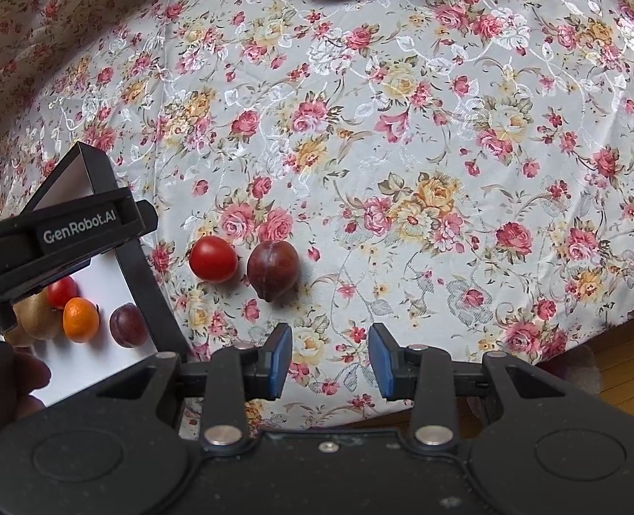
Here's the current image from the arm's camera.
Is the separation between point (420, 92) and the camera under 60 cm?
yes
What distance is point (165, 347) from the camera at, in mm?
242 mm
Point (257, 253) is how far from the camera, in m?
0.233 m
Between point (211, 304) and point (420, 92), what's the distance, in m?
0.221 m
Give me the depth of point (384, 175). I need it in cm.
23.8 cm
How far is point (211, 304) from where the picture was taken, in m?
0.265 m
